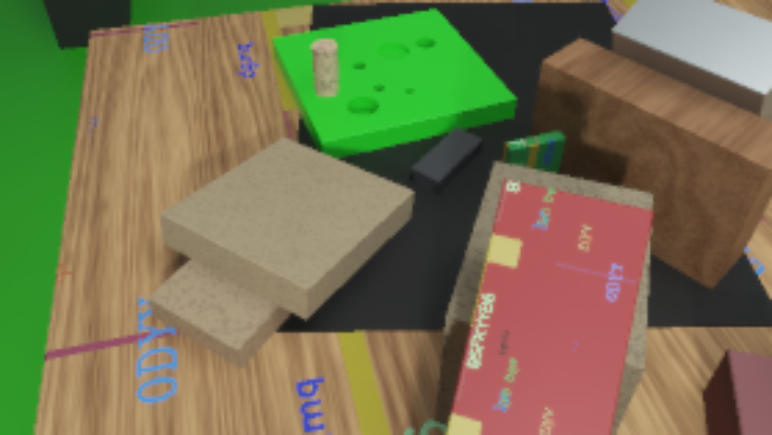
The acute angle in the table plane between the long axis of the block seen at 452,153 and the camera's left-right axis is 53°.
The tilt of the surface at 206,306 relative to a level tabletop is 0°.
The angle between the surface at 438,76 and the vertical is 90°.
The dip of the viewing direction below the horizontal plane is 45°.
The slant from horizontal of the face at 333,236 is 10°.
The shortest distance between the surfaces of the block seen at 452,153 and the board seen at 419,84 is 0.9 centimeters.
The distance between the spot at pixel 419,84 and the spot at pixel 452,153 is 7.8 centimeters.
